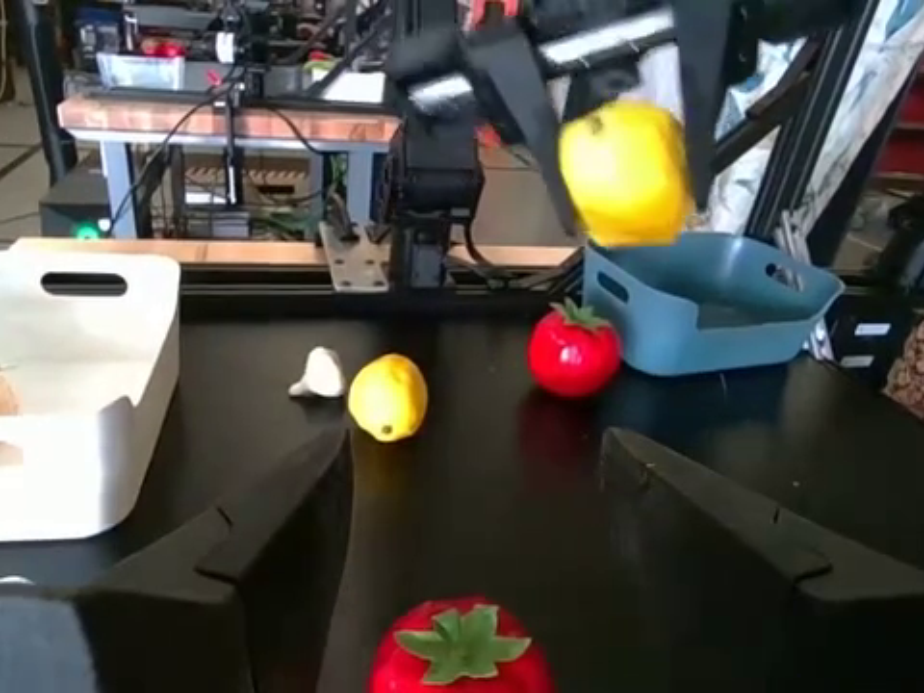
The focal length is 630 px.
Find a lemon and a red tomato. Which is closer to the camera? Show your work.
Lemon: at (387, 397), depth ≈ 39.7 cm
Red tomato: at (455, 647), depth ≈ 21.7 cm
Depths: 21.7 < 39.7
Answer: red tomato
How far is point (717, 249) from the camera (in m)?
0.620
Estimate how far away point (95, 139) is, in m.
1.416
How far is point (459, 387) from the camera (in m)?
0.478
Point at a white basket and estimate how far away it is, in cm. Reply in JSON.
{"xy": [83, 349], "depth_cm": 45.1}
